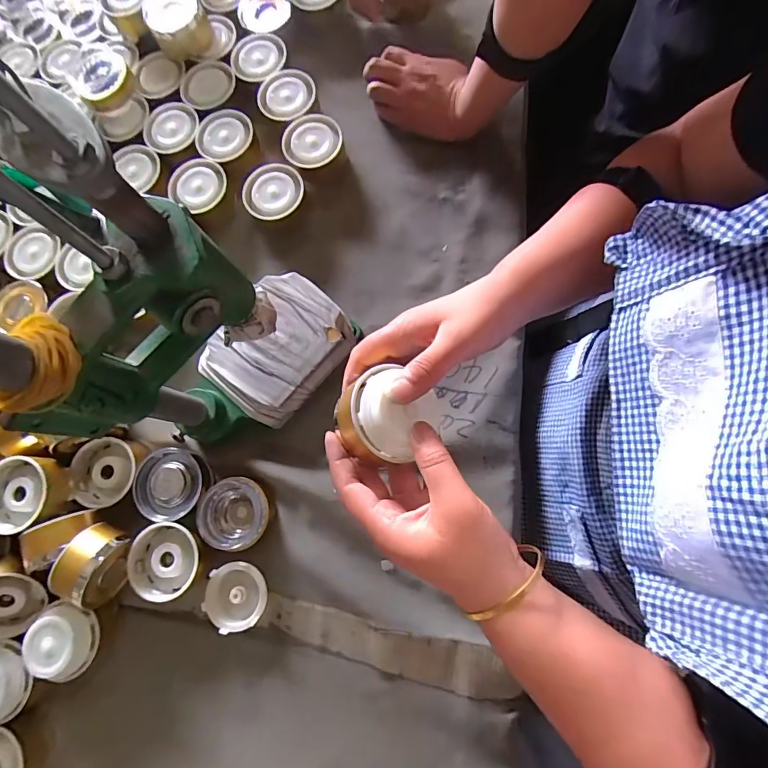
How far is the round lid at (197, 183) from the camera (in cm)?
47.3
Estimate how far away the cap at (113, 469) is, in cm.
42.6
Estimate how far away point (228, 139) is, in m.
0.481
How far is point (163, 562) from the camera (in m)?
0.392
